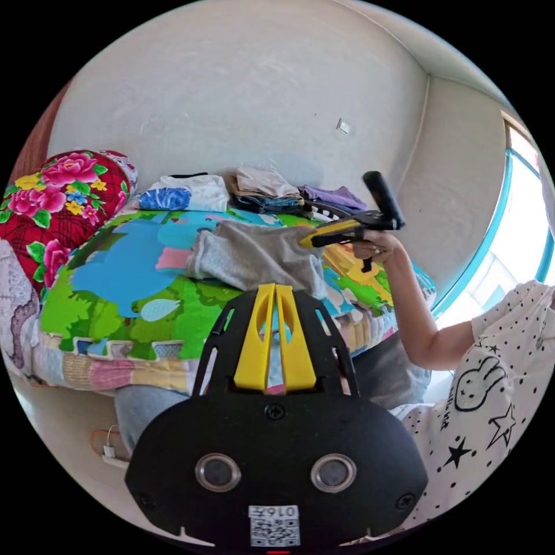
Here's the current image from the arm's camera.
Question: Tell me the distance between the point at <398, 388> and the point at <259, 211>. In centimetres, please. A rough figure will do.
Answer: 90 centimetres

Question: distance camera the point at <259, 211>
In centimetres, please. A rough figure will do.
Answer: 74 centimetres

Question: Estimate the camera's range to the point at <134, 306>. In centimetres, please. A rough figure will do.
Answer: 22 centimetres

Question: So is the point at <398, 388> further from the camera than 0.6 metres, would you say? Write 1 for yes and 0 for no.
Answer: 0

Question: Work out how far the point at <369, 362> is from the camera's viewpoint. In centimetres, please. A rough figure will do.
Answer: 48 centimetres

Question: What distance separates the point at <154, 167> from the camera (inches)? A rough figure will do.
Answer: 26 inches

